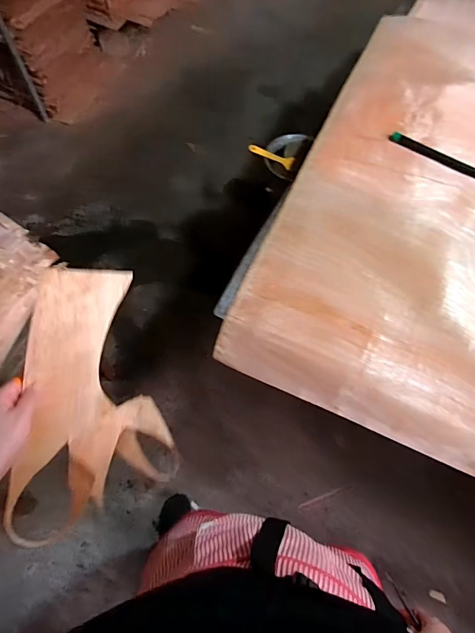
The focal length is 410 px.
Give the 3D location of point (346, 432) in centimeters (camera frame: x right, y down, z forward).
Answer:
(37.6, 40.1, 140.6)

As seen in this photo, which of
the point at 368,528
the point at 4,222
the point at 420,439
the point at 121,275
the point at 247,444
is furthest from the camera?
the point at 247,444

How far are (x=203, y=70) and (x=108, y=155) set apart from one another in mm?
775

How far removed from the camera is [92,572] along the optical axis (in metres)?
1.276

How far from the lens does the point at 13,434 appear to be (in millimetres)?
446

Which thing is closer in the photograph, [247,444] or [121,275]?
[121,275]

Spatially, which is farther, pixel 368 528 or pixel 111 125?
pixel 111 125

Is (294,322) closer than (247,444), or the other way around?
(294,322)

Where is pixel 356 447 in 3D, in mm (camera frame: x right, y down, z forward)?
(409, 450, 1398)

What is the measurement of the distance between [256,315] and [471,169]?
614 millimetres

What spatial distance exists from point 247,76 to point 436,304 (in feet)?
7.242

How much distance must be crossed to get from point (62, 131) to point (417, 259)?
2.110 metres

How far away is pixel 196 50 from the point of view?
2464 mm

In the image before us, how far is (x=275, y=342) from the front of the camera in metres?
0.838

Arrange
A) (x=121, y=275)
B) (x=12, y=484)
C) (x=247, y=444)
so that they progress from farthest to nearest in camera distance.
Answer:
1. (x=247, y=444)
2. (x=121, y=275)
3. (x=12, y=484)

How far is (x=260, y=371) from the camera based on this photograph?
0.846 metres

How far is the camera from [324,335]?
2.701ft

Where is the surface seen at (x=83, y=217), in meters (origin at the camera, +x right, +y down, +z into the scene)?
(-0.716, -0.459, 1.884)

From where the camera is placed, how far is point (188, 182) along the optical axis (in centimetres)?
208.0

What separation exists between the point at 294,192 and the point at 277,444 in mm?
902

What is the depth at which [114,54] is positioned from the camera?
2362mm

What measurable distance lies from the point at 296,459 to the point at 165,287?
2.635 feet

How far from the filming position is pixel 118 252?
1825 millimetres
